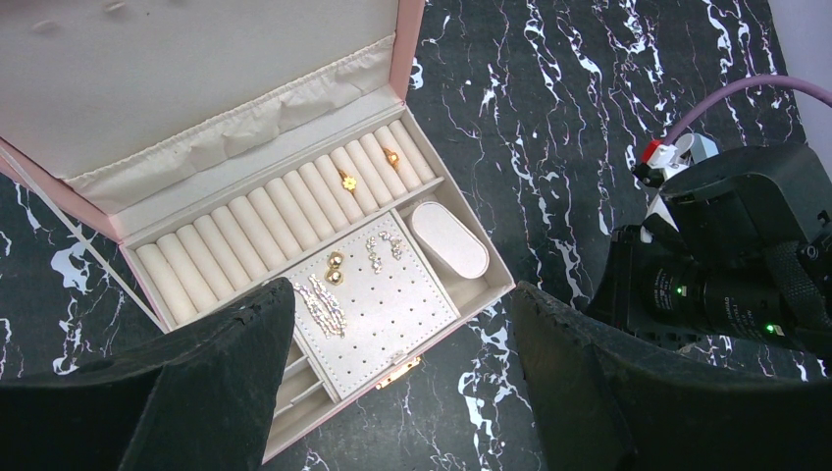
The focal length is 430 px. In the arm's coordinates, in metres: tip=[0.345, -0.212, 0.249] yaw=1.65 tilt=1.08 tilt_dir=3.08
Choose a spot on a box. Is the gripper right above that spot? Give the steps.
Box: pixel (175, 100)
Spot straight below the gripper: (348, 305)
Gap right in the image ≈ -0.105 m
Gap up in the image ≈ 0.106 m
Image right, in the arm's axes = (cos(yaw), sin(yaw)) = (cos(1.65), sin(1.65)) = (-0.079, 0.997)
Image up, in the arm's axes = (-sin(yaw), cos(yaw)) = (-0.997, -0.079)
Move = gap right × image right + gap up × image up = -0.105 × (-0.079, 0.997) + 0.106 × (-0.997, -0.079) = (-0.097, -0.113) m
New position = tip + move = (0.345, -0.212) + (-0.097, -0.113) = (0.248, -0.325) m
Length of the move = √((-0.097)² + (-0.113)²) = 0.149 m
Lined up (within 0.02 m)? 0.149 ≥ 0.02, so no
